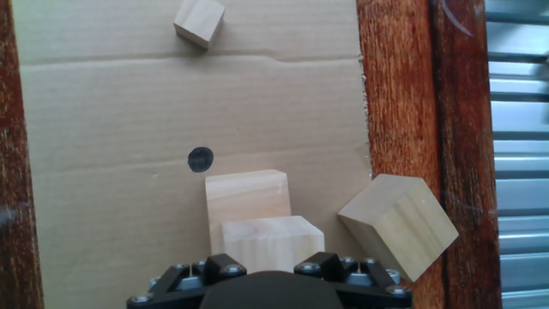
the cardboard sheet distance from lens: 32.4 cm.
